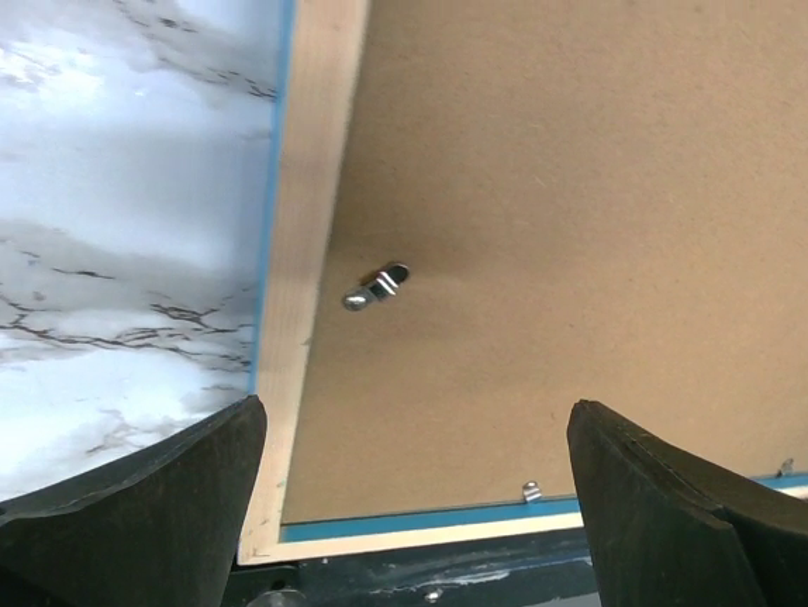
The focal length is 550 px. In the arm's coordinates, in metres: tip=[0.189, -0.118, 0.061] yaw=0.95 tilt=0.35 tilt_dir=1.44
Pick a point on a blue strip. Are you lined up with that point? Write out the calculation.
Blue strip: at (287, 24)
Spot straight below the gripper: (383, 321)
Error right in the picture ≈ -0.014 m
Error up in the picture ≈ 0.086 m
Picture right, in the arm's axes = (cos(yaw), sin(yaw)) = (cos(0.95), sin(0.95)) = (0.582, 0.813)
Picture up, in the arm's axes = (-sin(yaw), cos(yaw)) = (-0.813, 0.582)
Move = error right × picture right + error up × picture up = -0.014 × (0.582, 0.813) + 0.086 × (-0.813, 0.582) = (-0.078, 0.039) m
Goal = tip + move = (0.189, -0.118) + (-0.078, 0.039) = (0.111, -0.079) m
Distance to move = √((-0.078)² + 0.039²) = 0.087 m
Lined up (within 0.02 m)? 0.087 ≥ 0.02, so no
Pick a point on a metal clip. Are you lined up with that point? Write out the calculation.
Metal clip: at (377, 288)
Spot straight below the gripper: (383, 321)
Error right in the picture ≈ -0.001 m
Error up in the picture ≈ 0.015 m
Picture right, in the arm's axes = (cos(yaw), sin(yaw)) = (cos(0.95), sin(0.95)) = (0.582, 0.813)
Picture up, in the arm's axes = (-sin(yaw), cos(yaw)) = (-0.813, 0.582)
Move = error right × picture right + error up × picture up = -0.001 × (0.582, 0.813) + 0.015 × (-0.813, 0.582) = (-0.013, 0.008) m
Goal = tip + move = (0.189, -0.118) + (-0.013, 0.008) = (0.176, -0.110) m
Distance to move = √((-0.013)² + 0.008²) = 0.015 m
Lined up (within 0.02 m)? 0.015 < 0.02, so yes
